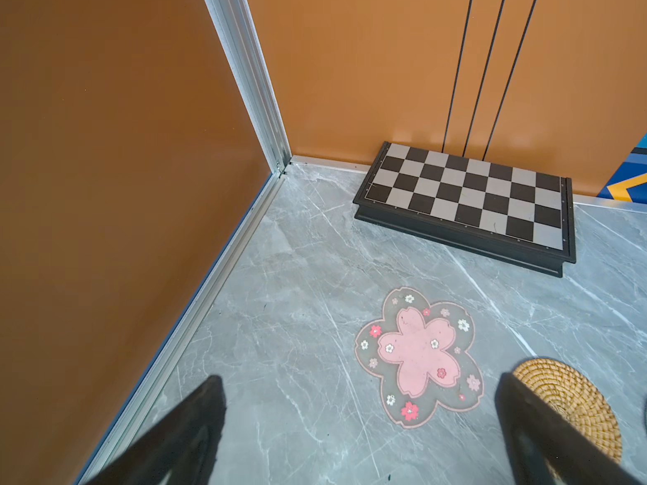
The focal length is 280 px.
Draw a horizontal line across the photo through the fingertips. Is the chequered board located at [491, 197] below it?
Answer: no
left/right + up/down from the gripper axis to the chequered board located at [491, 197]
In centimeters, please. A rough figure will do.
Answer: 20 centimeters right, 6 centimeters down
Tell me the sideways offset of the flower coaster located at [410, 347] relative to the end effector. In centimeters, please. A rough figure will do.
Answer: 6 centimeters right
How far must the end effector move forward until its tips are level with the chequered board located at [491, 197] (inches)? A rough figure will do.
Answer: 14 inches
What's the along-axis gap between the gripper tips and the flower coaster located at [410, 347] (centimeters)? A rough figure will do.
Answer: 19 centimeters
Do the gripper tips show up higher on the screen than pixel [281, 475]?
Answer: yes
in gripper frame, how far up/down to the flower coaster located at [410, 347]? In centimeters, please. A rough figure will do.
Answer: 19 centimeters down
